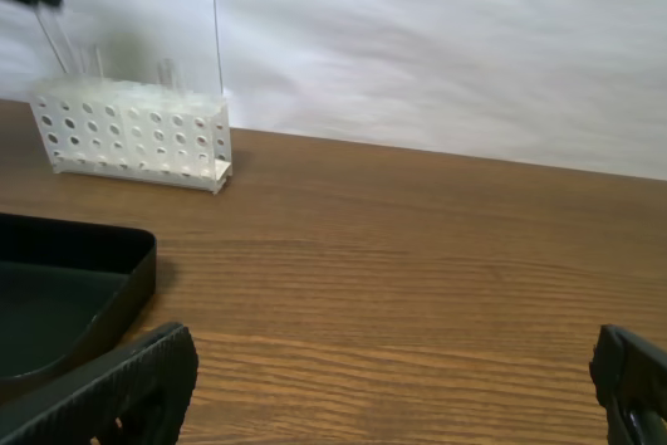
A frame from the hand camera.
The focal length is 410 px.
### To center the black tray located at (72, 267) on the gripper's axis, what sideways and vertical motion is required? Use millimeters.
left: 261, then down: 113

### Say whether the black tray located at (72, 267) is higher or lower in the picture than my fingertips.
higher

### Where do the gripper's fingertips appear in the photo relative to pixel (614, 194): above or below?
below

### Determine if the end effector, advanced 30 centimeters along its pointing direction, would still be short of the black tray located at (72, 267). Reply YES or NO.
NO

